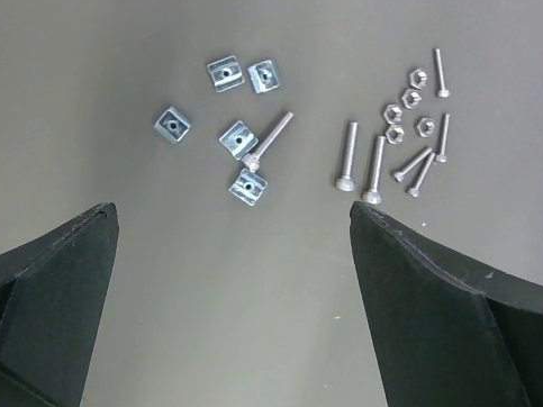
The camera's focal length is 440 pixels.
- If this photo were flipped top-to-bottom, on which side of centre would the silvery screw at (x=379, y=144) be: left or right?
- right
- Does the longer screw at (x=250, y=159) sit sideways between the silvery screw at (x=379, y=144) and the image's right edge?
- no
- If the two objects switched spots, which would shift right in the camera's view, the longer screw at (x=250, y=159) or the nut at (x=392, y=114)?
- the longer screw
